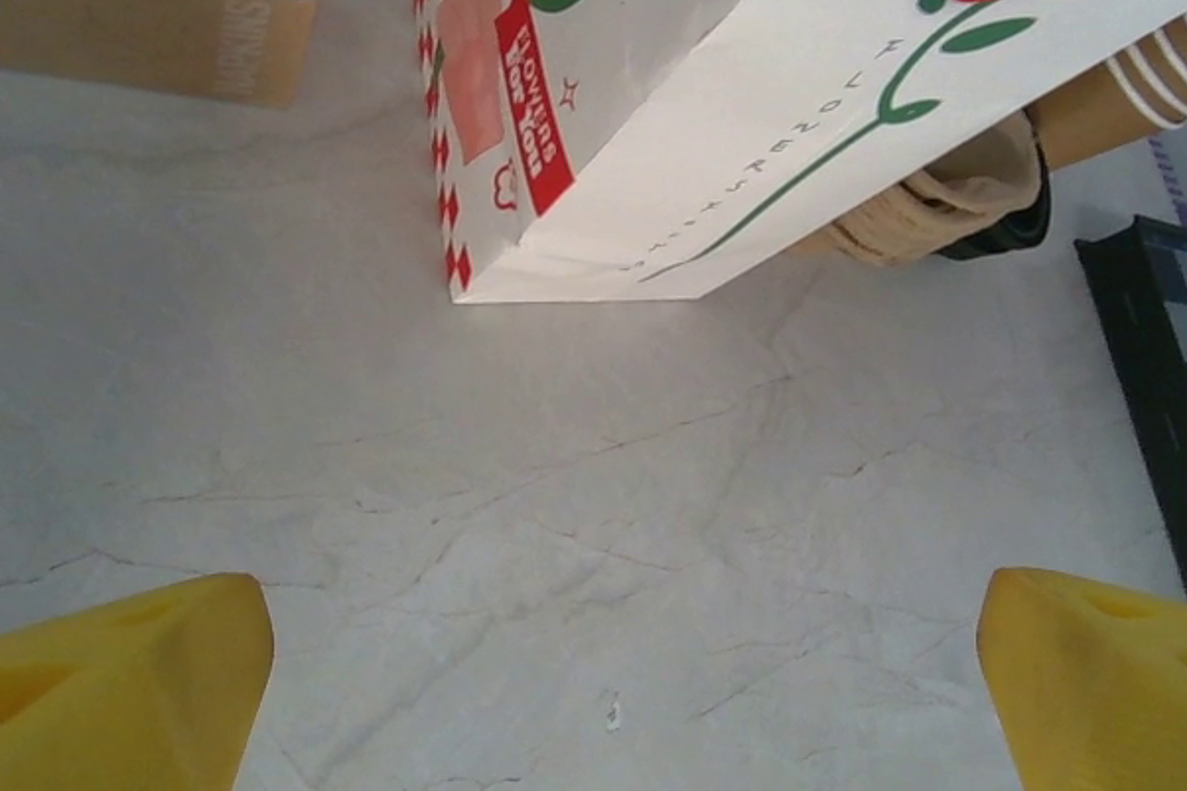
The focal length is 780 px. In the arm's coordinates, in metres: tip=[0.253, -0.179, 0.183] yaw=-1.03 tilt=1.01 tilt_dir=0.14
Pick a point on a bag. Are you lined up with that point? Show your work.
Bag: at (785, 62)
Going straight down, the gripper lands at: (317, 652)
Offset right in the image ≈ 0.045 m
Offset up in the image ≈ 0.113 m
Image right, in the arm's axes = (cos(yaw), sin(yaw)) = (cos(-1.03), sin(-1.03)) = (0.515, -0.857)
Image up, in the arm's axes = (-sin(yaw), cos(yaw)) = (0.857, 0.515)
Move = offset right · image right + offset up · image up = 0.045 · (0.515, -0.857) + 0.113 · (0.857, 0.515) = (0.120, 0.020) m
New position = tip + move = (0.253, -0.179) + (0.120, 0.020) = (0.373, -0.159) m
Distance to move = √(0.120² + 0.020²) = 0.122 m
Lined up (within 0.02 m)? 0.122 ≥ 0.02, so no
